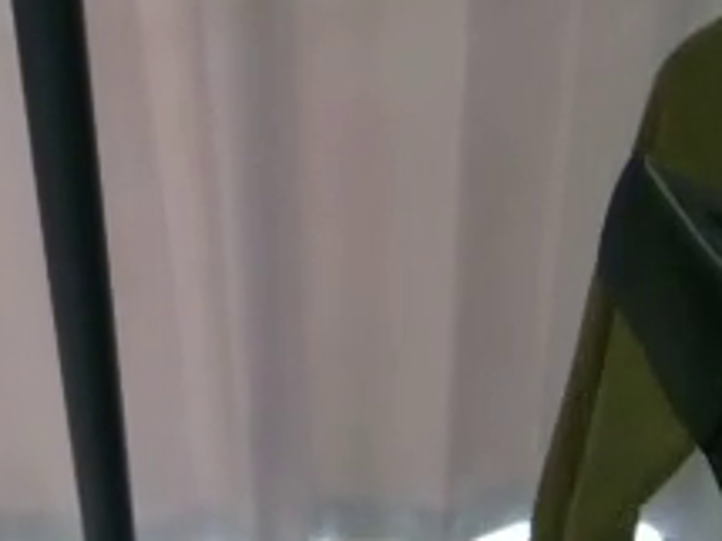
Seen from the camera, pixel (371, 502) lies at a depth of 1.4 metres.
Going straight from pixel (371, 502) to pixel (455, 341) covers 0.3 metres.
The depth at pixel (478, 438) is 1.4 metres.
Between pixel (340, 31) and pixel (236, 421), the one more in the foreground is pixel (340, 31).
Pixel (522, 115) sits 1.1 metres from the camera.
